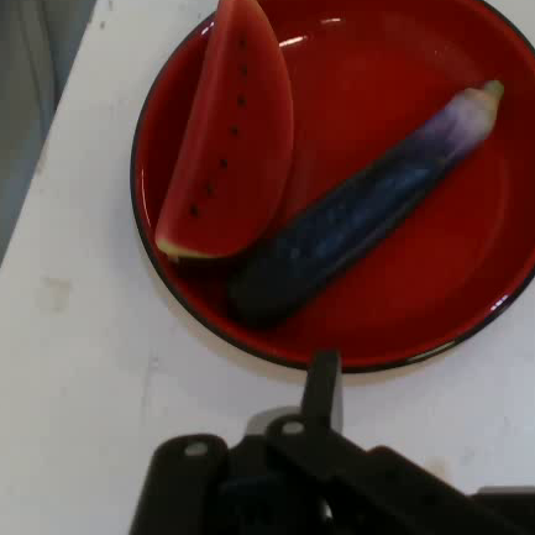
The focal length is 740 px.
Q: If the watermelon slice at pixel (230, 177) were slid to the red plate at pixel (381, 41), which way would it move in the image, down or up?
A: up
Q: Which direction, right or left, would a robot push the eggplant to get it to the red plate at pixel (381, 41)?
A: right
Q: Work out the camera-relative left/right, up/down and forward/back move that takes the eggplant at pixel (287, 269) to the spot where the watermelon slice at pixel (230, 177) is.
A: left: 2.9 centimetres, then up: 4.8 centimetres, then back: 0.2 centimetres
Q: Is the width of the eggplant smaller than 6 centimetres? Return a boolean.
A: true
